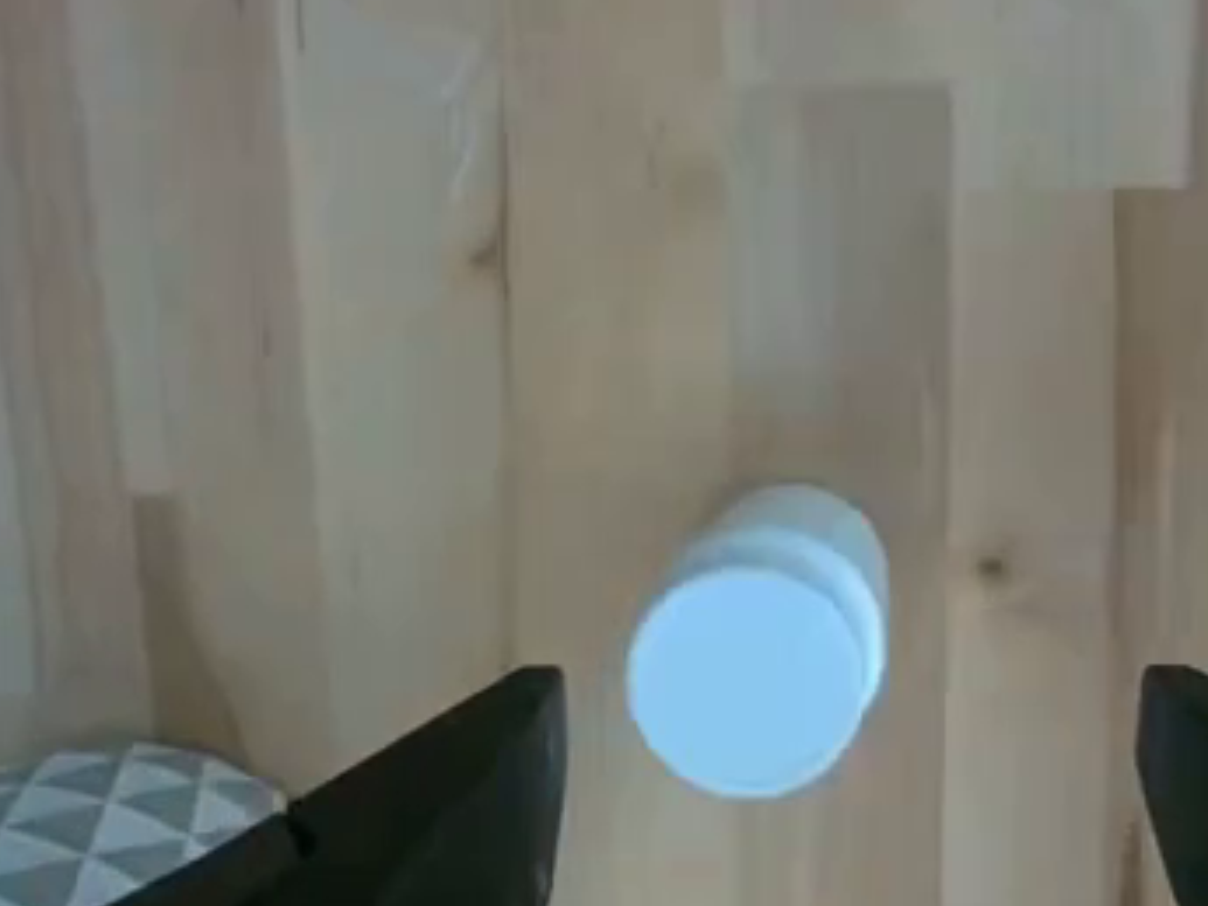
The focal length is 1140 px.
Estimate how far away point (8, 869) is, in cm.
20.1
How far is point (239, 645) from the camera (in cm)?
25.3
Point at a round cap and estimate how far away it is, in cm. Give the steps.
Pixel: (751, 666)
Edges: (635, 637), (856, 725)
Span in the image = √((856 − 635)² + (725 − 637)²) = 238 px
Real span ≈ 3.5 cm
Depth = focal length × real span / span in the image = 1140 × 3.5 / 238 = 16.8 cm
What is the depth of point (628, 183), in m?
0.225
